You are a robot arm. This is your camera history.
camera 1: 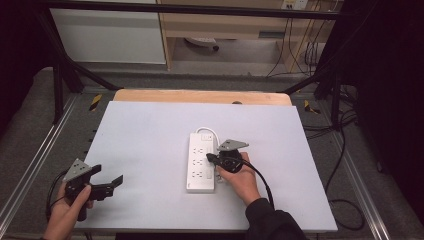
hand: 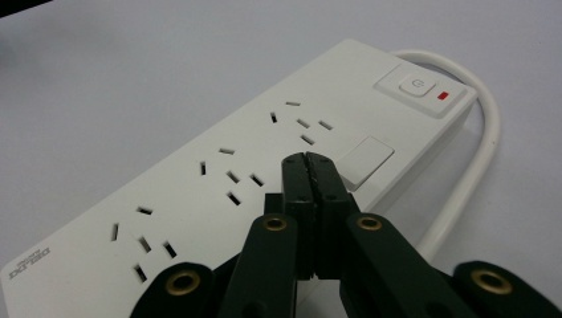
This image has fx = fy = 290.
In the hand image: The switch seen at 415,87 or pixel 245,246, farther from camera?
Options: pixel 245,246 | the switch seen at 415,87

the switch seen at 415,87

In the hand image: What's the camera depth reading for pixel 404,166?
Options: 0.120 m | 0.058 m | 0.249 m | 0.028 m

0.120 m

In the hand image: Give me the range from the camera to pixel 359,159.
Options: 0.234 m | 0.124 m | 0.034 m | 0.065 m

0.124 m

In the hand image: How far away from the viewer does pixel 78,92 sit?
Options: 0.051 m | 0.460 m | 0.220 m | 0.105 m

0.220 m

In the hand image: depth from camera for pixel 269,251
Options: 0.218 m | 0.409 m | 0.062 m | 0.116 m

0.062 m

